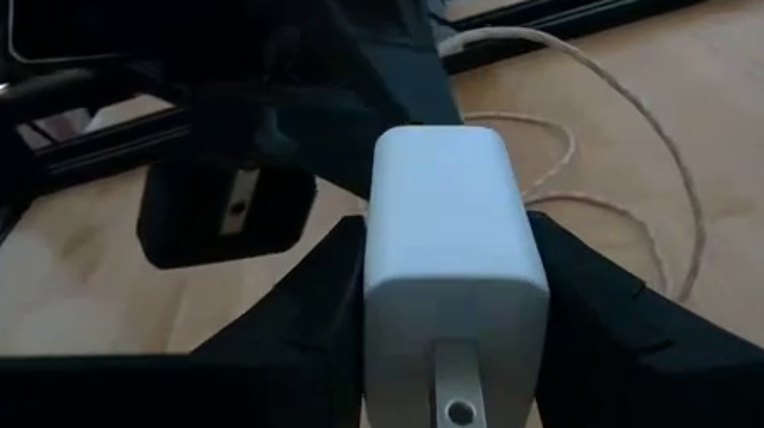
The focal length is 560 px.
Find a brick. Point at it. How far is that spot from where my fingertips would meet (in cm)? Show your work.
Where the fingertips would meet: pixel (441, 238), depth ~ 10.9 cm
Brick: pixel (453, 254), depth ~ 7.0 cm
Ahead = object depth - fingertip depth = 7.0 - 10.9 = -3.9 cm
Right of the fingertips ~ -0.2 cm
Down from the fingertips ~ -0.5 cm
Straight-line distance = sqrt(ahead**2 + right**2 + down**2) = sqrt((-3.9)**2 + (-0.2)**2 + (-0.5)**2) = 3.9 cm
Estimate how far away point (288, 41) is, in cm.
16.2
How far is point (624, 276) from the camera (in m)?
0.078
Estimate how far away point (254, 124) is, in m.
0.154
